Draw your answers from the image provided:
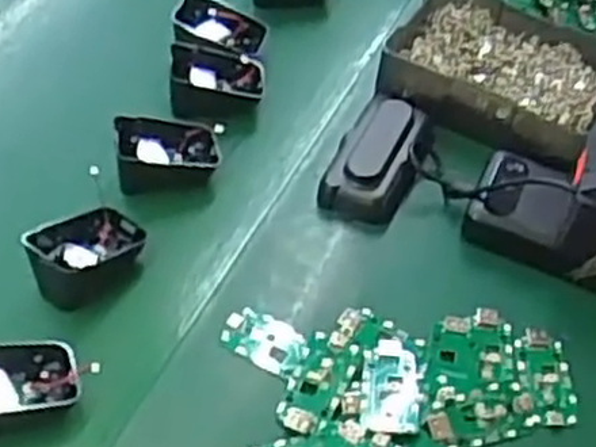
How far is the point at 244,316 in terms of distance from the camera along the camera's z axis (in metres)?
0.568

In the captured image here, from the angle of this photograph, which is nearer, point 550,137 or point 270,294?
point 270,294

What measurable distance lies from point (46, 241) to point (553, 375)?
0.313 meters

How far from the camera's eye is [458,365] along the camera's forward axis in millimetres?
553

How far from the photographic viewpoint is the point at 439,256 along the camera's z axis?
2.039 feet

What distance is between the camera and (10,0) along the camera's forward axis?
0.783 m

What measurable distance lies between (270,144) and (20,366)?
24.3 cm

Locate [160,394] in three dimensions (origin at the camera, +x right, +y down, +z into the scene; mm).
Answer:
(-76, 94, 525)

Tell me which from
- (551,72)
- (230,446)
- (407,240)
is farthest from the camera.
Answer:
(551,72)

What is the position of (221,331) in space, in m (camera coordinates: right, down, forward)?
(-0.045, 0.063, 0.559)

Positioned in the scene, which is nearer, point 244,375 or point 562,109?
point 244,375

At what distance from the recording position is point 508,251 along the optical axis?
2.032 ft

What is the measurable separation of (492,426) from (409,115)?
23.3 cm

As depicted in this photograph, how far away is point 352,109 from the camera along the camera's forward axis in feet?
2.264

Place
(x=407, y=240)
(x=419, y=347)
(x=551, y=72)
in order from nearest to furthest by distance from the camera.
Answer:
1. (x=419, y=347)
2. (x=407, y=240)
3. (x=551, y=72)

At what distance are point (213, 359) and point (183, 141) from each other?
0.556 feet

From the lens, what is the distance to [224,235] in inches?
24.46

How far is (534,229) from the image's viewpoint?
600 mm

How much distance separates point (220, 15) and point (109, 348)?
29.0 cm

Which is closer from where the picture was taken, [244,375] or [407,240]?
[244,375]

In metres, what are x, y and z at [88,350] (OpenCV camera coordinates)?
(-0.120, 0.073, 0.549)

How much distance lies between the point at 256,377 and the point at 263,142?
202mm

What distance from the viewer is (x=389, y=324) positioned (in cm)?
56.8
